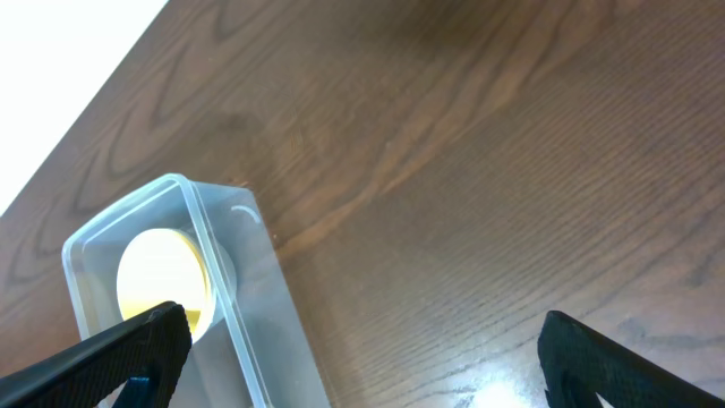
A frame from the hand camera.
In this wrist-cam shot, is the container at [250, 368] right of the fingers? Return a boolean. false
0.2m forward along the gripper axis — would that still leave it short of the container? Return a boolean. false
